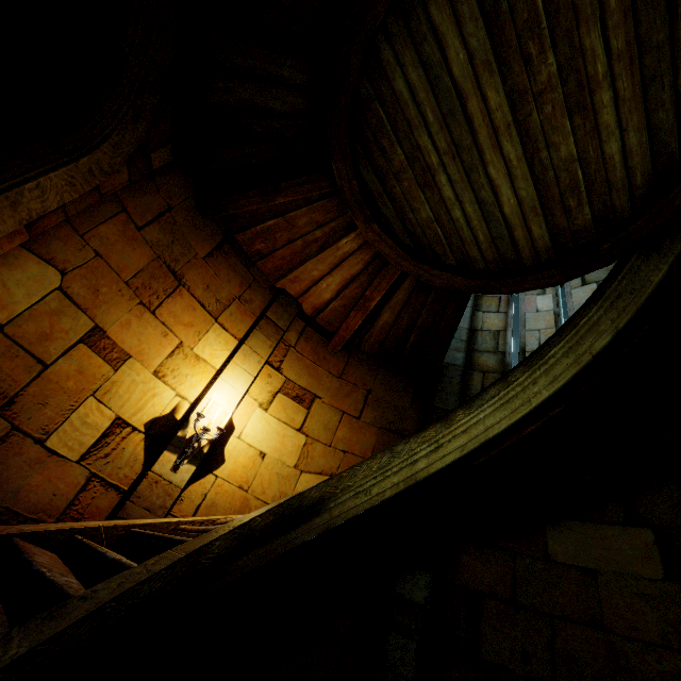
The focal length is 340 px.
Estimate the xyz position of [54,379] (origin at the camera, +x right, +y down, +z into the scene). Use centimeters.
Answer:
(-314, 43, 374)

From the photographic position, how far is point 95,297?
410 centimetres

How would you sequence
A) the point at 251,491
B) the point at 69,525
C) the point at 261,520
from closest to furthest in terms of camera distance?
the point at 261,520 → the point at 69,525 → the point at 251,491

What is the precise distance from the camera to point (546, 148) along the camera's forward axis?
3.42 m

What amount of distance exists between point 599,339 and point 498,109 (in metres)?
2.50

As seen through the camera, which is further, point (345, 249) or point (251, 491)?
point (345, 249)

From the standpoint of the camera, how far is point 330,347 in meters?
6.69

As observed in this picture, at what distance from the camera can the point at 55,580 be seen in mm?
2205

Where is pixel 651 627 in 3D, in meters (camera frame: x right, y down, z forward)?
(3.25, 3.00, 3.56)

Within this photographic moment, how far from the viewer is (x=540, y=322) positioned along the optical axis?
287 inches

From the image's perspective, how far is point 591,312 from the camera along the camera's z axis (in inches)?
137

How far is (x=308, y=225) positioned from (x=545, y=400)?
4026mm

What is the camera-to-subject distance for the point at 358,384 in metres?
6.55

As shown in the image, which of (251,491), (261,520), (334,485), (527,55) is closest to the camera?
(261,520)

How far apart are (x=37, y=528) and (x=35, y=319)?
2.06 m

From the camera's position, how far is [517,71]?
310 cm

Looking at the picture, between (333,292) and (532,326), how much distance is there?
4.43 metres

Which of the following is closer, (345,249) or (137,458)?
(137,458)

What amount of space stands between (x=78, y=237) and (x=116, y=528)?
324 centimetres

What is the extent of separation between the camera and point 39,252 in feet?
11.8

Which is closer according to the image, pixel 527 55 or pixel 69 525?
pixel 527 55

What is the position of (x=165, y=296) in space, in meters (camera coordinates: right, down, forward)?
(-2.51, -0.63, 4.88)

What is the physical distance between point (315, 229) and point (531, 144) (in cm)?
303
